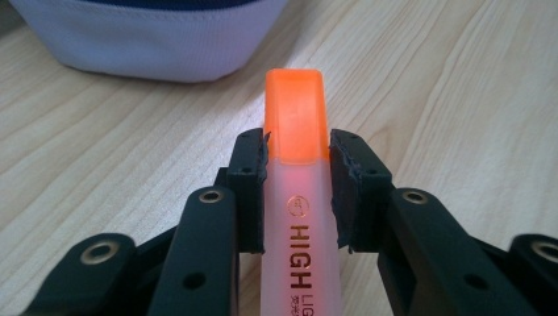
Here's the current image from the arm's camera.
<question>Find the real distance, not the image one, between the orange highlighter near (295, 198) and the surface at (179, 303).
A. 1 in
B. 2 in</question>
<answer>B.</answer>
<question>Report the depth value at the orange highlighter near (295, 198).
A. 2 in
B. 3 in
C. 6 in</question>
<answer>B.</answer>
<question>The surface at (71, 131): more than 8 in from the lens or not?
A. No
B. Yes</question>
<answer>A.</answer>
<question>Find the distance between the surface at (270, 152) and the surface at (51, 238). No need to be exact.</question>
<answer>3 in.</answer>
